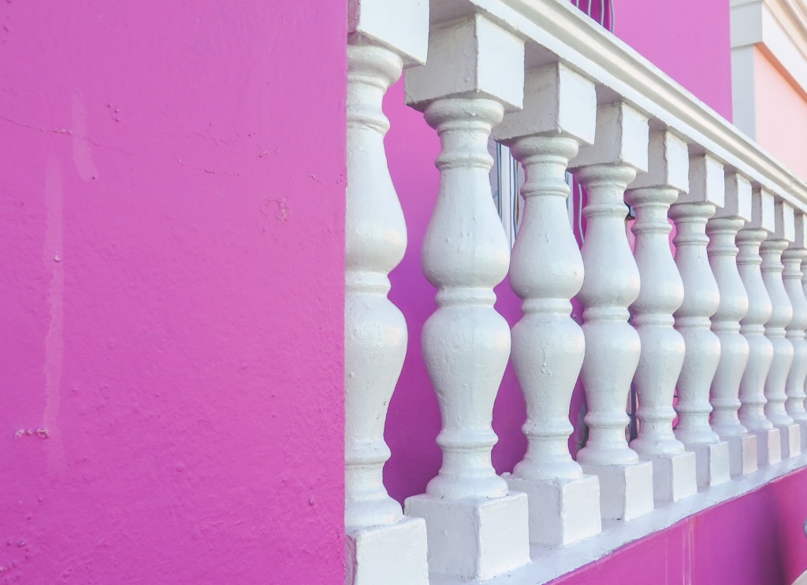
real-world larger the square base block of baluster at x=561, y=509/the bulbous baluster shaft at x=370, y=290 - the bulbous baluster shaft
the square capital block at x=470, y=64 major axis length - 0.13m
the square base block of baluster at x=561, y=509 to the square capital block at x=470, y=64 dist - 0.52m
